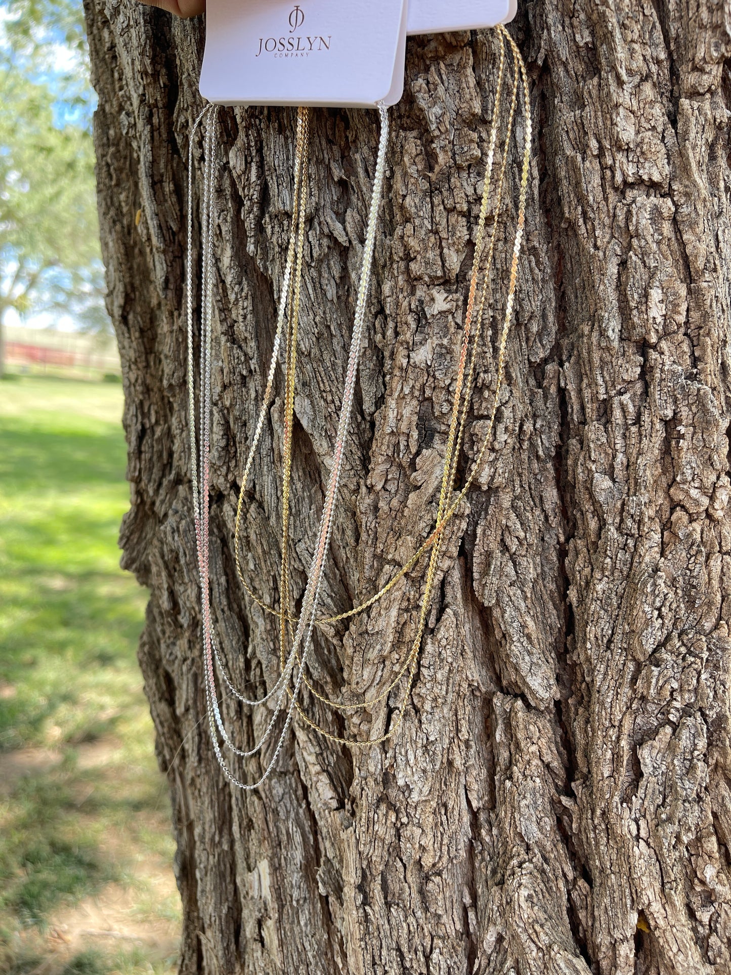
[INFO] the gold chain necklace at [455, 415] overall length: 20.4 centimetres
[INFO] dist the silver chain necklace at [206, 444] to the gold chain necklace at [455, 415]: 8.6 centimetres
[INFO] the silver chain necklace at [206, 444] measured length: 20.6 centimetres
